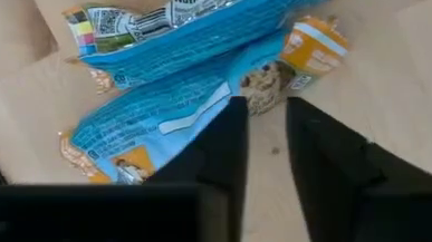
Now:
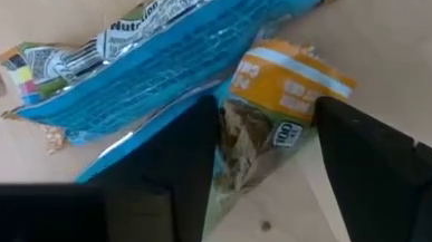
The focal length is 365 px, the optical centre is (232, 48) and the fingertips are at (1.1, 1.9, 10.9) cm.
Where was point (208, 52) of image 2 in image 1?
[250, 26]
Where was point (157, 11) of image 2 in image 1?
out of view
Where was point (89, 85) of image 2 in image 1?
[155, 42]
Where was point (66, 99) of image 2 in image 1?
[132, 51]
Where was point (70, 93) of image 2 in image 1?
[138, 47]
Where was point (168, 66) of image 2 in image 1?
[218, 33]
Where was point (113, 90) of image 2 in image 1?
[170, 47]
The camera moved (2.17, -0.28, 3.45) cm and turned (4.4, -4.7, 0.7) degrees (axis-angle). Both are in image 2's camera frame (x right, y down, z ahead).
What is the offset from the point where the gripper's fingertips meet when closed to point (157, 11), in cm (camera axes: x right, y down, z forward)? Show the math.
Match in image 1: out of view, so can't triangulate
Depth ≈ 9.6 cm
Right of the camera = (x − centre x) × depth / focal length = (157 − 232) × 9.6 / 365 = -2.0 cm
Down from the camera = (y − centre y) × depth / focal length = (11 − 48) × 9.6 / 365 = -1.0 cm
Offset = (right, down, depth) − fingertips = (-2.0, -1.0, 9.6) − (1.1, 1.9, 10.9) = (-3.1, -2.9, -1.3) cm
Is that point where the fingertips would close? no
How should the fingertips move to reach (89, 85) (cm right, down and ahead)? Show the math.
Match in image 1: (155, 42)
Lens distortion: small
Without the rotation = (155, 42) rotated by (-4.4, 4.7, -0.7) degrees = (186, 71)
Parallax in x = 186 − 89 = 97 px
Pixels from centre = 186 − 232 = -46 px
Depth = (focal length × move right − pixels from centre × move ahead) / parallax = (365 × 2.17 − (-46) × 3.45) / 97 = (792.05 − (-158.7)) / 97 = 950.75 / 97 = 9.8 cm
Right of the camera = (x − centre x) × depth / focal length = (89 − 232) × 9.8 / 365 = -3.8 cm
Down from the camera = (y − centre y) × depth / focal length = (85 − 48) × 9.8 / 365 = 1.0 cm
Offset = (right, down, depth) − fingertips = (-3.8, 1.0, 9.8) − (1.1, 1.9, 10.9) = (-4.9, -0.9, -1.1) cm
Is that point where the fingertips would close? maybe
